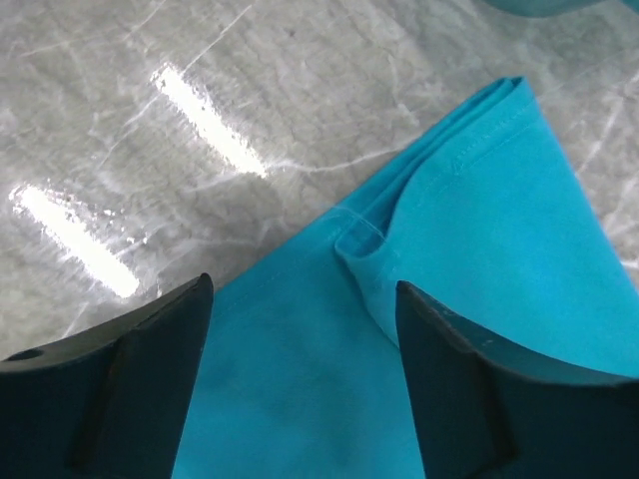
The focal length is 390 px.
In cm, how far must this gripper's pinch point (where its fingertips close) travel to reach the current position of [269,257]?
2.7

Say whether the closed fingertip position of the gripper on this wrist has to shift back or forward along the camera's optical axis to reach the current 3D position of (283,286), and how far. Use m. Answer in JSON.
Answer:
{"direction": "forward", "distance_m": 0.022}

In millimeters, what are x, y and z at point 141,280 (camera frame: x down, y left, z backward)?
(16, 73, -160)

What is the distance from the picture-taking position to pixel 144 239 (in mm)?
159

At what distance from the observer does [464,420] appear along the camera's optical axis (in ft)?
0.263

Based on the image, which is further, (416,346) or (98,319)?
(98,319)

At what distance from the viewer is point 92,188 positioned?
15.2 centimetres

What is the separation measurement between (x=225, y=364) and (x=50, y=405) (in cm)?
11.1

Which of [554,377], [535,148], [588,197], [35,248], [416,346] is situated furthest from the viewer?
[588,197]

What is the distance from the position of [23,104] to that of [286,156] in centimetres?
10.0

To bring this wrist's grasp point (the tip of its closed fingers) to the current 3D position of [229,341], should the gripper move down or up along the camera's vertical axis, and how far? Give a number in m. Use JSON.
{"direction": "down", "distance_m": 0.026}

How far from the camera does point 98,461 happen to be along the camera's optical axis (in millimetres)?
77

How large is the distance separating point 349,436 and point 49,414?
0.154 m

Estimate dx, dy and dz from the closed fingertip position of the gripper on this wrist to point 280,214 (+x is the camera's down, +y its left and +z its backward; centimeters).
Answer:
(-3.0, 1.1, -2.1)

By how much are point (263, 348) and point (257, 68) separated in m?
0.120

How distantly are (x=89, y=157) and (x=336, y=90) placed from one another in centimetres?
10.4

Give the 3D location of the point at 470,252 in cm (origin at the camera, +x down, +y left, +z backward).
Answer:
(0.5, -7.2, -18.3)

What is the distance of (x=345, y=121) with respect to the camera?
0.172 m

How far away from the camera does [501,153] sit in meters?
0.176

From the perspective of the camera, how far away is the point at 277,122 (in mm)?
165

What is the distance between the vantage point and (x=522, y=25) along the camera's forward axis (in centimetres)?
18.7

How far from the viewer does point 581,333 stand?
0.679 ft

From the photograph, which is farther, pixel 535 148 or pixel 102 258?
pixel 535 148

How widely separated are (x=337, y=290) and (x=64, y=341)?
11.2 centimetres

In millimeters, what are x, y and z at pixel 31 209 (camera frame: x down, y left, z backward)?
(-13, 110, -148)

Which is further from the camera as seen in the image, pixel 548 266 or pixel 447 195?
pixel 548 266

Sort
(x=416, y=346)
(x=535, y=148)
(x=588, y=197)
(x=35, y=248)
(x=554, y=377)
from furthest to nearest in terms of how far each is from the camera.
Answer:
1. (x=588, y=197)
2. (x=535, y=148)
3. (x=35, y=248)
4. (x=416, y=346)
5. (x=554, y=377)
